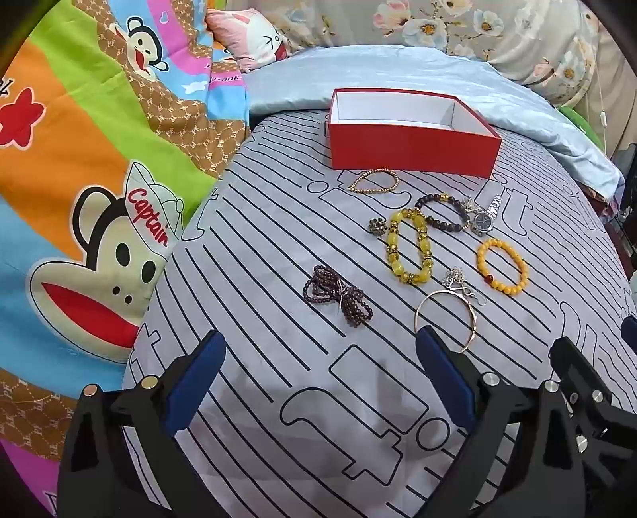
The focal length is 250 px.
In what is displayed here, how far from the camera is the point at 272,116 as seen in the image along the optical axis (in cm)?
44.7

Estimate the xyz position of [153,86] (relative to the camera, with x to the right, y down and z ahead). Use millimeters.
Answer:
(-294, -305, 276)

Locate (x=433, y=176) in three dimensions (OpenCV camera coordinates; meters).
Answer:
(0.148, -0.106, 0.278)

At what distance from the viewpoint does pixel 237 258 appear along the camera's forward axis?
0.23 meters

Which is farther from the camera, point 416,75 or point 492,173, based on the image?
point 416,75

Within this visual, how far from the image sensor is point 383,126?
0.24 meters

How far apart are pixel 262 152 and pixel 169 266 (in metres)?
0.22

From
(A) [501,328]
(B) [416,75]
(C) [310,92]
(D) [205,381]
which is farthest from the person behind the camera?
(B) [416,75]

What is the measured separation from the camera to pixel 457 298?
0.612 ft

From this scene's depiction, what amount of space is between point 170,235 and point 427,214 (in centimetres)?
31.4

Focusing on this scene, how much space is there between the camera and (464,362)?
0.249 ft

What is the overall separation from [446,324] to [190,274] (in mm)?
245

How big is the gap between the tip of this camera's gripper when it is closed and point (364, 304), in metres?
0.06

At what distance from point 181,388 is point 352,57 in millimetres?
1085

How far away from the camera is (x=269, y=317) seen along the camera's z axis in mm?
197

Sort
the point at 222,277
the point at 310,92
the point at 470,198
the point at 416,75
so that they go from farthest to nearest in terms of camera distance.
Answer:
the point at 416,75 → the point at 310,92 → the point at 470,198 → the point at 222,277

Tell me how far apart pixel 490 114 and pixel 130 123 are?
2.169 ft

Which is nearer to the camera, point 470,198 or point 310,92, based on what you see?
point 470,198

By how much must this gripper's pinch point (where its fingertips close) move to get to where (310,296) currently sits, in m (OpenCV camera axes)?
(-0.007, -0.003, 0.074)

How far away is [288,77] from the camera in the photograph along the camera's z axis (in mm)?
548

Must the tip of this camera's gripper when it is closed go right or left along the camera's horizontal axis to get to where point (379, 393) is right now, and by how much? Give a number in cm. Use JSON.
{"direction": "right", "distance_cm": 4.3}

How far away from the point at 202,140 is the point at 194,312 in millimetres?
365

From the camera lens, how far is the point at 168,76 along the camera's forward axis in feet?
1.13

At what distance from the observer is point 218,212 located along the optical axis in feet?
0.90

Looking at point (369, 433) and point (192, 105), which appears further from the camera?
point (192, 105)

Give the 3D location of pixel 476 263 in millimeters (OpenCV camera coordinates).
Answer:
(153, 5, 203)

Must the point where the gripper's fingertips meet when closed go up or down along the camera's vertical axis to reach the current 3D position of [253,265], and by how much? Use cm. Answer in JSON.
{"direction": "up", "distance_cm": 2.8}
